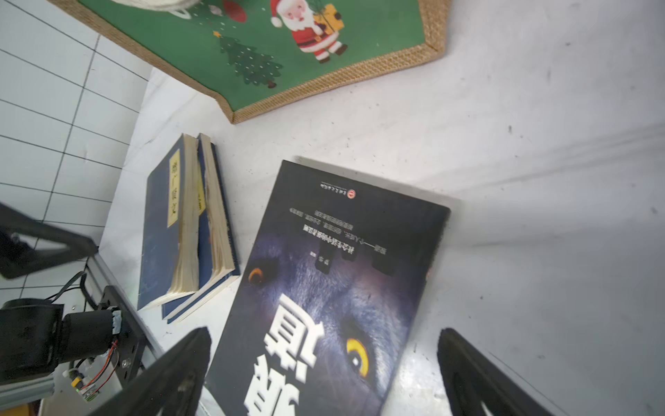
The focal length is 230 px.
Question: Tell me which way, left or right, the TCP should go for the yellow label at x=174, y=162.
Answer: Easy: left.

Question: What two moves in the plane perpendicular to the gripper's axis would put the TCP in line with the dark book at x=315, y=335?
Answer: It's 0.7 centimeters to the left and 6.5 centimeters down in the gripper's frame.

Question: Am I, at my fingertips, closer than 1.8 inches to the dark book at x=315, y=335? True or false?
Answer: false

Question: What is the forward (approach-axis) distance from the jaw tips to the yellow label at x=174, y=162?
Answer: 23.2 centimeters along the approach axis.

